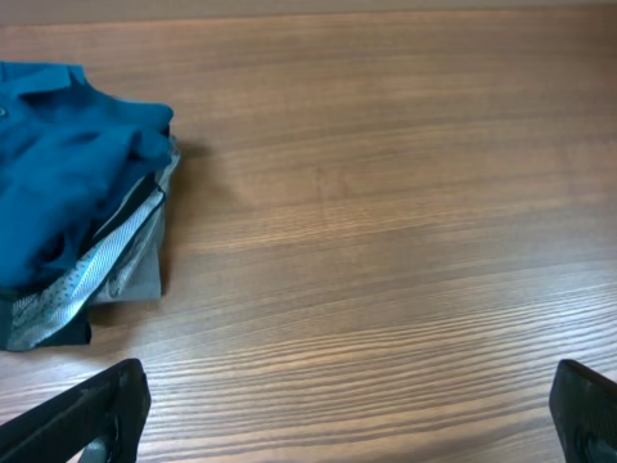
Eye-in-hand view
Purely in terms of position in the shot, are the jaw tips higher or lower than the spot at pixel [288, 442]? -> Higher.
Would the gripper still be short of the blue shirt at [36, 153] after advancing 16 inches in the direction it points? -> No.
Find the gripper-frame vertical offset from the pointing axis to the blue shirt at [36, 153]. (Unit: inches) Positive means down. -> 1.1
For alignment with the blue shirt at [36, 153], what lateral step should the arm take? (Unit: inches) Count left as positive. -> 11.2
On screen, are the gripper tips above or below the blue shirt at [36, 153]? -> Below.
